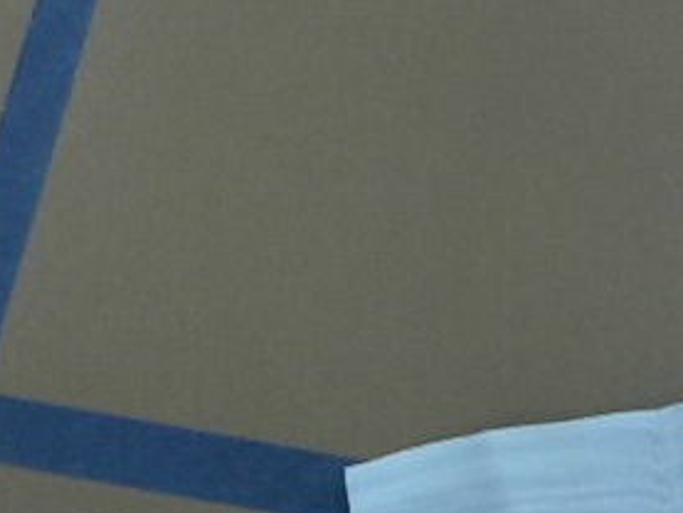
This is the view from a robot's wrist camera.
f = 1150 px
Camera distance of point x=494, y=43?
19.4 centimeters.
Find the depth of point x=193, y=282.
18.1 centimeters.
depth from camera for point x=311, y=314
18.0 centimeters.
